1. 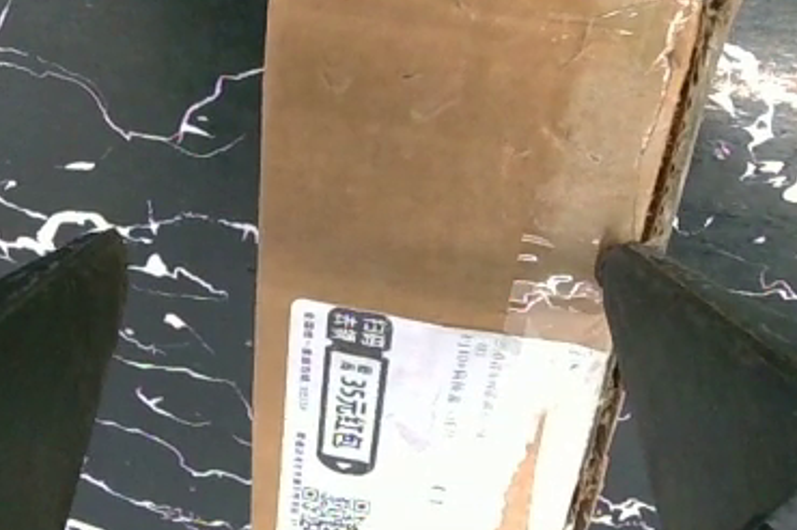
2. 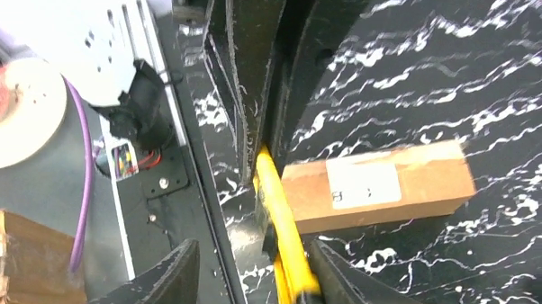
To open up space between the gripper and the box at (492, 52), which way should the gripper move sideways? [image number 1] left
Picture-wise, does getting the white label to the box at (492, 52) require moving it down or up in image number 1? up
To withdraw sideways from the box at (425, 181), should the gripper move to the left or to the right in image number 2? left
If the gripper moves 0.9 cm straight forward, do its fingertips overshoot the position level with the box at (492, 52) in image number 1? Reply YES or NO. NO
